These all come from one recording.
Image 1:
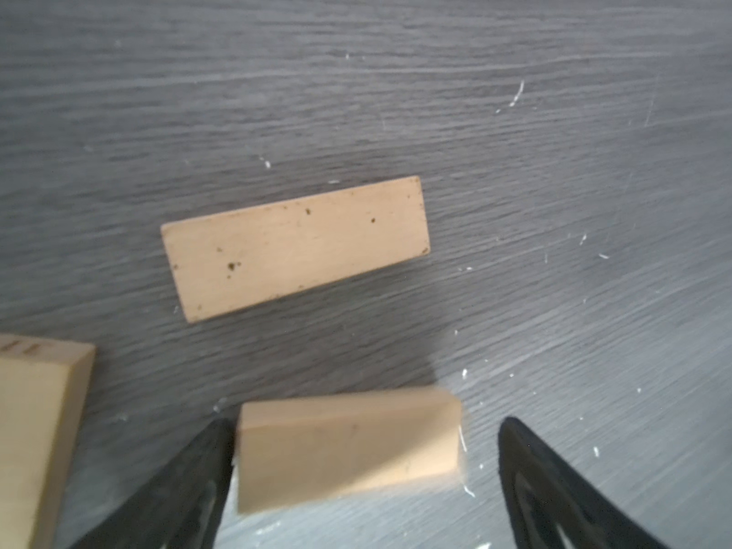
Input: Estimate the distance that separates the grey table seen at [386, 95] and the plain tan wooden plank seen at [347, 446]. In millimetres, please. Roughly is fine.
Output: approx. 107 mm
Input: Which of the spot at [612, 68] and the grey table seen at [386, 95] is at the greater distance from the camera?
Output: the spot at [612, 68]
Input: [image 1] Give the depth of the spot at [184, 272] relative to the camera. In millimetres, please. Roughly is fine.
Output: approx. 77 mm
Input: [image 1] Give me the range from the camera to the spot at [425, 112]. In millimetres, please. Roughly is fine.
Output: approx. 113 mm
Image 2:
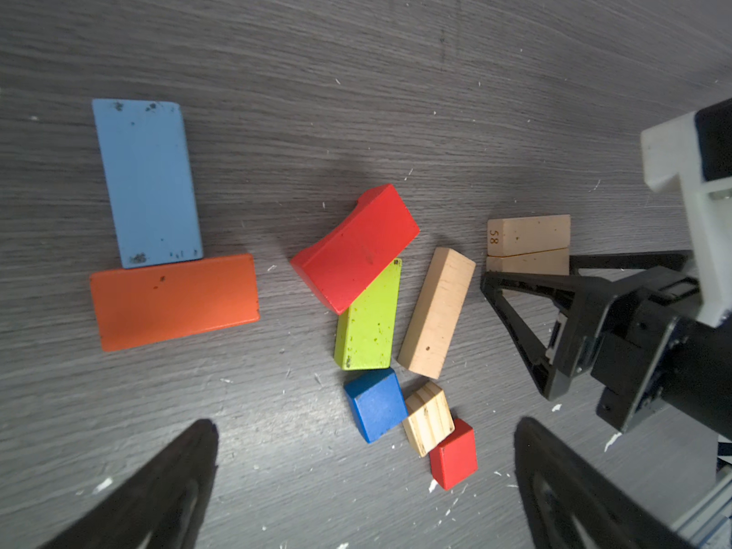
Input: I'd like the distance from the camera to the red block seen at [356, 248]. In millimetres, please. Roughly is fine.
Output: approx. 147 mm
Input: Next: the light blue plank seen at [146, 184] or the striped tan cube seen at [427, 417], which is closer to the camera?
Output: the light blue plank
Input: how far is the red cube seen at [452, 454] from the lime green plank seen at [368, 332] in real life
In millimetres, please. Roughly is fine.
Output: approx. 106 mm
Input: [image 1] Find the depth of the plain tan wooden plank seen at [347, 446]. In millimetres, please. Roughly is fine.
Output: approx. 90 mm
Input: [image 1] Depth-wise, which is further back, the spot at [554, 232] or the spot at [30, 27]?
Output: the spot at [554, 232]
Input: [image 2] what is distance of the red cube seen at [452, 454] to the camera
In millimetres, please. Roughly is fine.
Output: approx. 210 mm
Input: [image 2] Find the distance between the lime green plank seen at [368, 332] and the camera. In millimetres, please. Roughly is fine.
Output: approx. 171 mm
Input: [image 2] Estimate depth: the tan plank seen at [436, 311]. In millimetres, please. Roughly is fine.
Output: approx. 193 mm
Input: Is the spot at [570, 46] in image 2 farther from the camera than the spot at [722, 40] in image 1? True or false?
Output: true
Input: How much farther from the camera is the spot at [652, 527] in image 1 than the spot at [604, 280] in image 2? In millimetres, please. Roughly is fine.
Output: 43 mm
